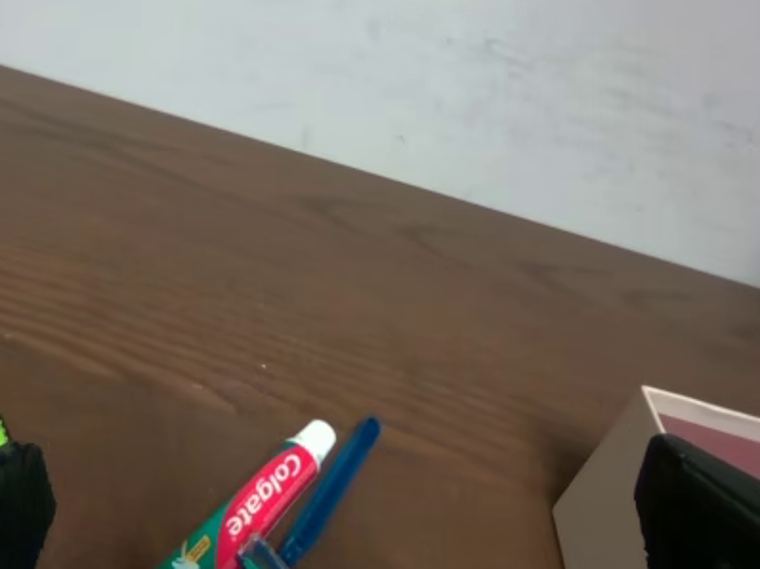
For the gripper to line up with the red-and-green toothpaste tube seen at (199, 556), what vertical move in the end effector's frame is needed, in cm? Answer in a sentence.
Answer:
Offset is 14 cm down.
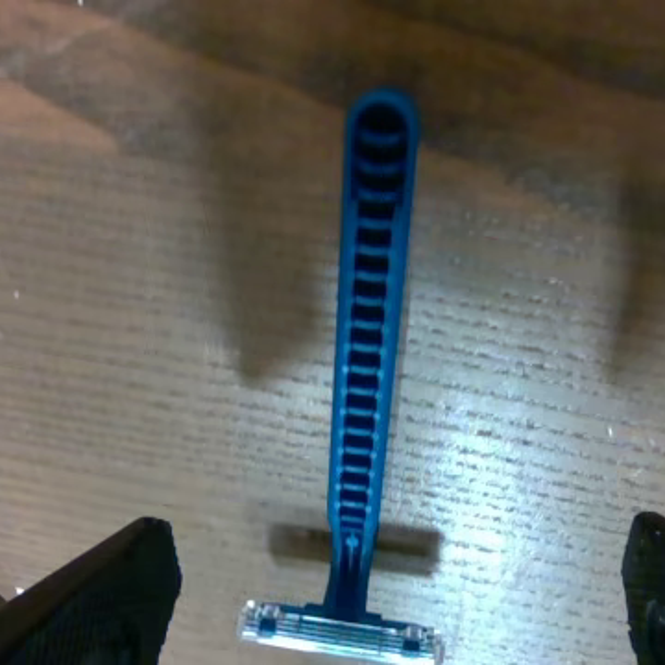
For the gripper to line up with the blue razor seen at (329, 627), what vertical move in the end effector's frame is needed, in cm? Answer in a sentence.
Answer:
Offset is 4 cm down.
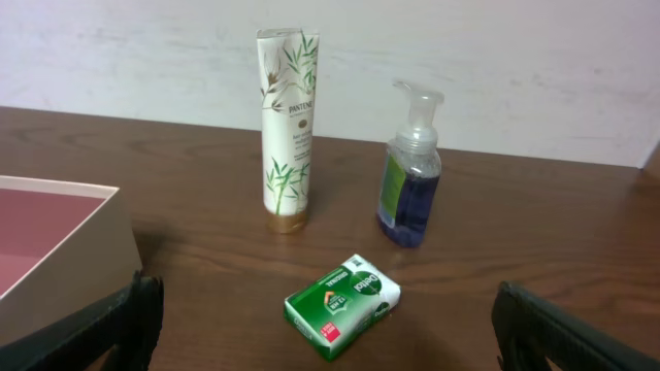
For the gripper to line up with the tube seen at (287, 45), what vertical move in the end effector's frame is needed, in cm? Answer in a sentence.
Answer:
Offset is 6 cm up.
